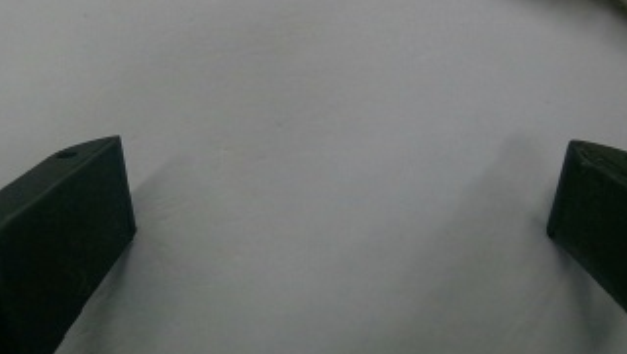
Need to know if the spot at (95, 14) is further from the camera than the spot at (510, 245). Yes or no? yes
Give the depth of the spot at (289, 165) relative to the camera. 10.1 cm
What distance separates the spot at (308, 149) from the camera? 10.3 cm
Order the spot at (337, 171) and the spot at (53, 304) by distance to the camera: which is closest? the spot at (53, 304)
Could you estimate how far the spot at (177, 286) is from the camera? 9.0 cm
